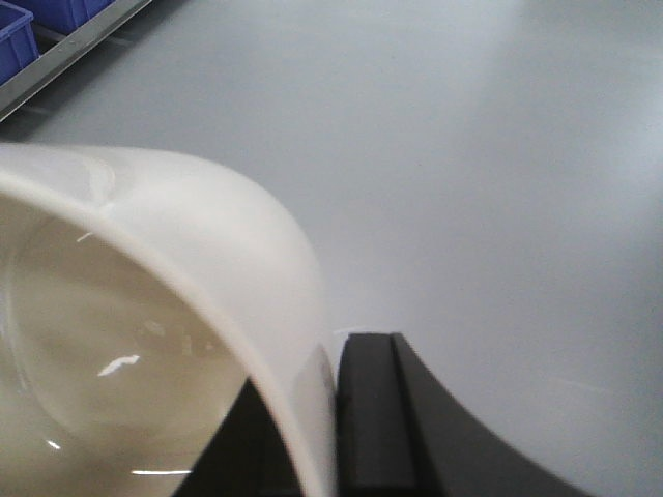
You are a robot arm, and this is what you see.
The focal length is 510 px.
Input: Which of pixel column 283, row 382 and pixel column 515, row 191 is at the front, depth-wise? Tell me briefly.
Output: Closer: pixel column 283, row 382
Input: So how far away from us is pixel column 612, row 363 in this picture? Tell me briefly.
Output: The depth is 118.8 centimetres.
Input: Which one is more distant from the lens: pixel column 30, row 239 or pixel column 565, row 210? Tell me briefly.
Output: Pixel column 565, row 210 is the more distant one.
